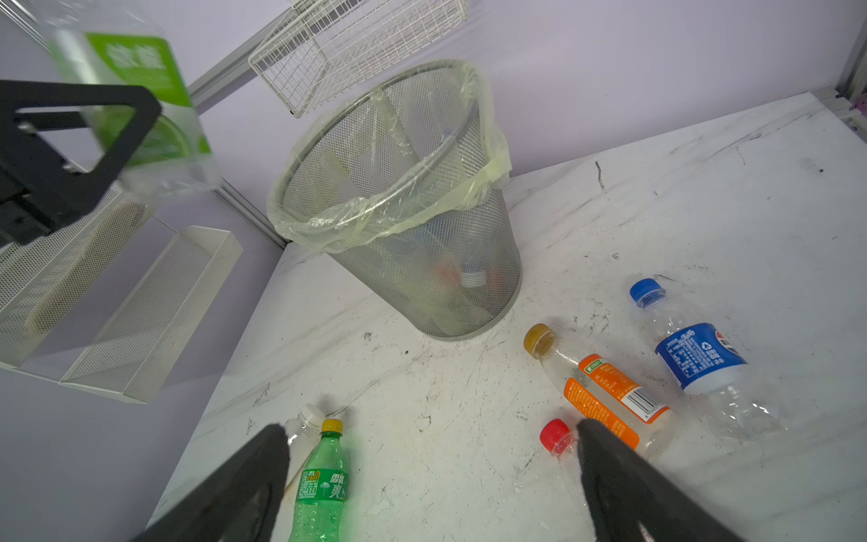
Query: Going sideways, which direction moves the gripper away from the green soda bottle located at (323, 482): right or left?
Result: right
Query: What camera-frame translation would place the crushed blue label located at (696, 351) exactly where the green soda bottle located at (323, 482) is (left/right, up/down, forward/back)? Measure in metres. Count right and up and forward as positive.
Result: (-0.384, -0.184, 0.102)
Query: which direction should the gripper slide sideways so it gets farther from the blue-capped bottle located at (733, 398)?
Result: left
Query: If you use the orange label located at (576, 392) as a reference, is the blue-capped bottle located at (733, 398) on the left or the right in the photo?
Result: right
